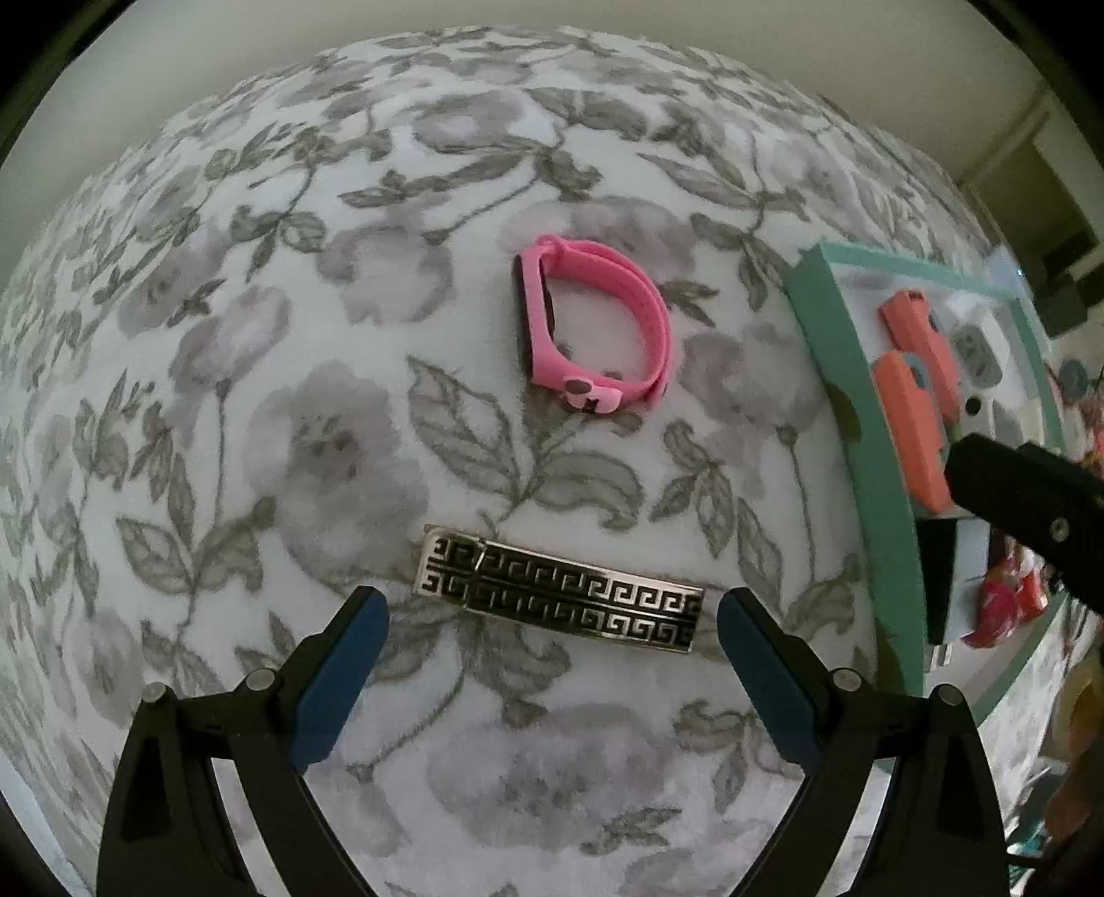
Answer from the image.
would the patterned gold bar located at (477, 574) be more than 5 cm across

No.

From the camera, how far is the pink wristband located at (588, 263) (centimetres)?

13.3 cm, roughly.

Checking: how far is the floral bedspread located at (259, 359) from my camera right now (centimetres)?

About 13.0 cm.

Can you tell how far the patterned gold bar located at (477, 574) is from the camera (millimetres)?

Estimated at 108 mm.

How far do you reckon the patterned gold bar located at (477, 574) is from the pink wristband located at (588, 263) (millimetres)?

Best guess: 107 mm.

